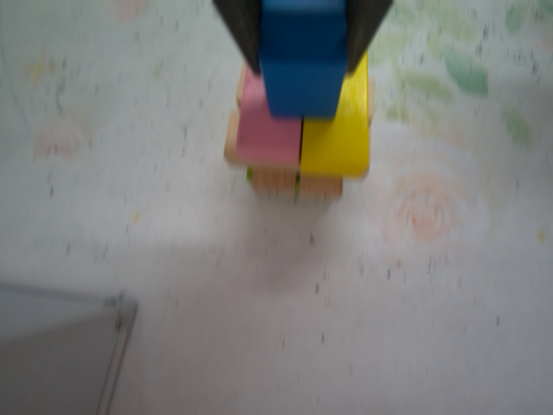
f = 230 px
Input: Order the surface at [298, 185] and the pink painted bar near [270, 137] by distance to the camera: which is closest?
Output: the pink painted bar near [270, 137]
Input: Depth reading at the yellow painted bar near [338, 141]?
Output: 3.9 in
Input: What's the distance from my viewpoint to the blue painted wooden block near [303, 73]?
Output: 3.1 in
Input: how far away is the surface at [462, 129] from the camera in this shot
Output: 6.7 in
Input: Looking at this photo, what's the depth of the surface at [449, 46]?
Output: 7.3 in
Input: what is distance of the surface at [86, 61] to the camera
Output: 8.2 in
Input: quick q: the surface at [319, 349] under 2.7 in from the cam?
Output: no
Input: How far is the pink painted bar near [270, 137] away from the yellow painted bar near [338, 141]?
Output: 1.2 in
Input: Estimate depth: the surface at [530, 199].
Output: 6.2 in
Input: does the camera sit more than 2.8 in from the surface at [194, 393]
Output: yes
